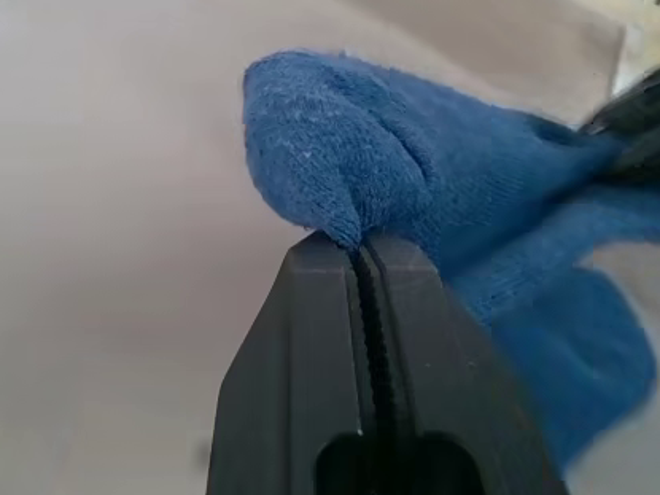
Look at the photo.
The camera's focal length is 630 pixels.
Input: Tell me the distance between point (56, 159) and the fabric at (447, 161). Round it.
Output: They're about 17 cm apart.
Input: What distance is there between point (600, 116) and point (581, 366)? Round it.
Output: Approximately 9 cm.
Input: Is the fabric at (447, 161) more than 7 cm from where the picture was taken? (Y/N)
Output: Y
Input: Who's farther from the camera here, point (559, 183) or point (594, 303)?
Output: Point (594, 303) lies farther out.
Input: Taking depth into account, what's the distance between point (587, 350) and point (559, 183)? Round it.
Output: Just about 8 cm.
